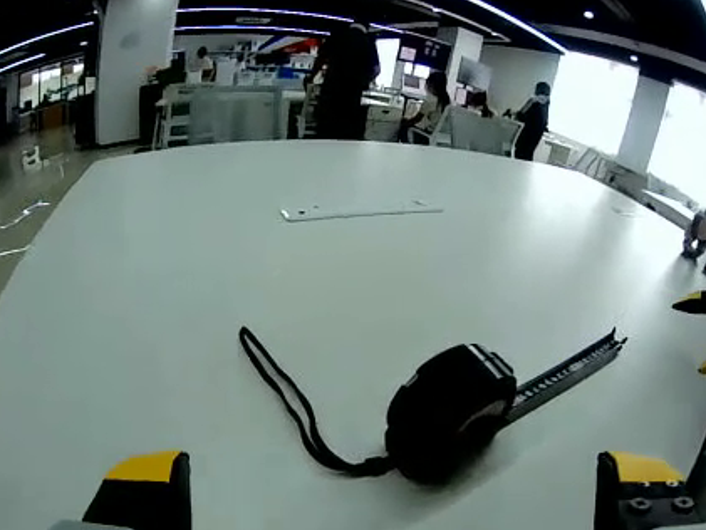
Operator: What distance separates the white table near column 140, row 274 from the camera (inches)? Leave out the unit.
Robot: 14.5
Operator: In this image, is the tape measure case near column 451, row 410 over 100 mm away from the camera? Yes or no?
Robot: yes
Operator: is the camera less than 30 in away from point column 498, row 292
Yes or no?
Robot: yes
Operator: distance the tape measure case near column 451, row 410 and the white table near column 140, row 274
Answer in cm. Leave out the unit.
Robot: 37.1
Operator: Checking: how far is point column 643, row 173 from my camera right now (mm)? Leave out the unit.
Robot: 3977
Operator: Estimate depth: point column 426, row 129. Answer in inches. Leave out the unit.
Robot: 130.5
